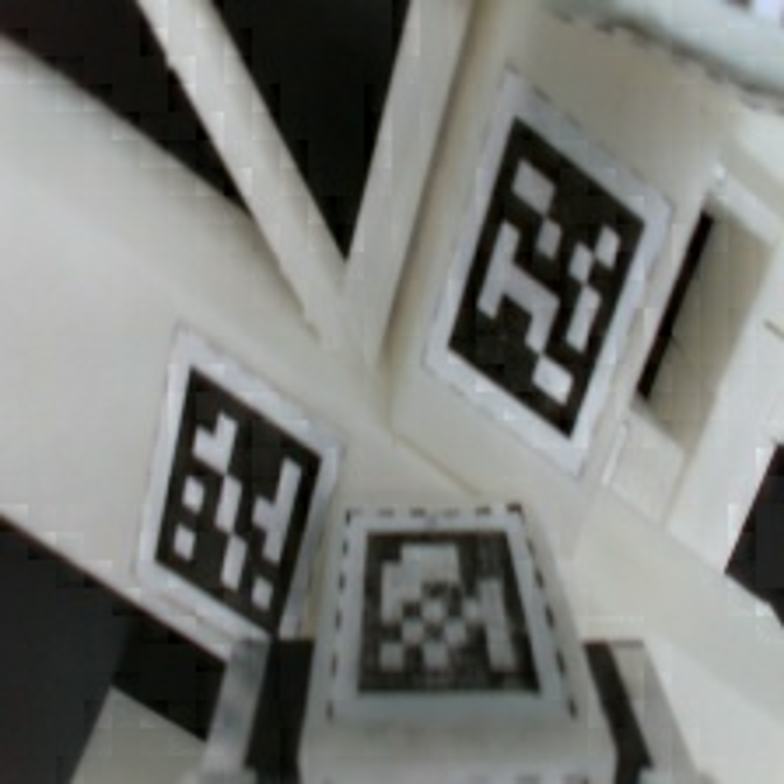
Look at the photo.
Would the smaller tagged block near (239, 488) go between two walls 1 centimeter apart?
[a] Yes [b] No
b

